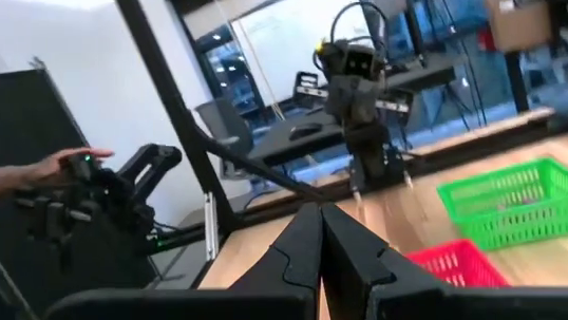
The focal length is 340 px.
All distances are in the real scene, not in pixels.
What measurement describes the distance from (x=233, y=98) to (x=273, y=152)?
270.9cm

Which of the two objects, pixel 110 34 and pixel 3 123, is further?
pixel 110 34

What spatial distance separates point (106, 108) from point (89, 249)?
4.033 feet

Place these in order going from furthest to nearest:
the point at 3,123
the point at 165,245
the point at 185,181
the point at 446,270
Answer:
1. the point at 185,181
2. the point at 3,123
3. the point at 165,245
4. the point at 446,270

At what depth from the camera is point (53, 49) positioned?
258.2 centimetres

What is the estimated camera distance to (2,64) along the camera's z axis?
2235 millimetres

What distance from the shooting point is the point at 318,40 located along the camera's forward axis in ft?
10.34

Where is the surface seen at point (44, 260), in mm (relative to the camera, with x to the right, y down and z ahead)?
(-1370, 575, 1969)

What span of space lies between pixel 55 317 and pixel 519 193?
0.57 meters

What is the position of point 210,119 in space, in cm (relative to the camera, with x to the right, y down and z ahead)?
(-64.1, -35.3, 301.3)

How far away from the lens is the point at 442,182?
25.28 inches

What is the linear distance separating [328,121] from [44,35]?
98.45 inches

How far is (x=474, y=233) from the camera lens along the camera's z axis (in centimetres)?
41.3

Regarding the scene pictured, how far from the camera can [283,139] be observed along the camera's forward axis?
126.8 centimetres

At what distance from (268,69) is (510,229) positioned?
311.6cm

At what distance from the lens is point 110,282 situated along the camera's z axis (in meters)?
2.32

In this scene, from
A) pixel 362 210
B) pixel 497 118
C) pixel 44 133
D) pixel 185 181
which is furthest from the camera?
pixel 185 181

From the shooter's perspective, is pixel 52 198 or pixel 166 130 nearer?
pixel 52 198

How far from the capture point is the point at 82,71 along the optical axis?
2769 mm

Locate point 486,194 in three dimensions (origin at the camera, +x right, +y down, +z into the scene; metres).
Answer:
(0.294, 0.051, 0.488)

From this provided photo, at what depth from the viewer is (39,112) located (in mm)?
2229

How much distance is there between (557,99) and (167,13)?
383.3 centimetres

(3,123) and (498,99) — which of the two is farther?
(498,99)
